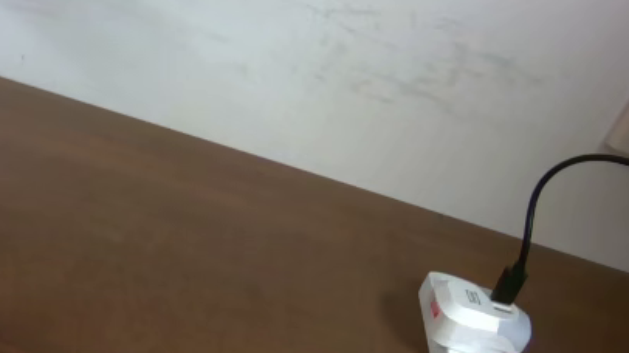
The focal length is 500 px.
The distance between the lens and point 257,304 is 37.8 cm.
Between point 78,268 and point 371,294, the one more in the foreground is point 78,268.
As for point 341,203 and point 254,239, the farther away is point 341,203.
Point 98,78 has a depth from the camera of 59.5 cm.
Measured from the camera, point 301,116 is 60.9 cm away.
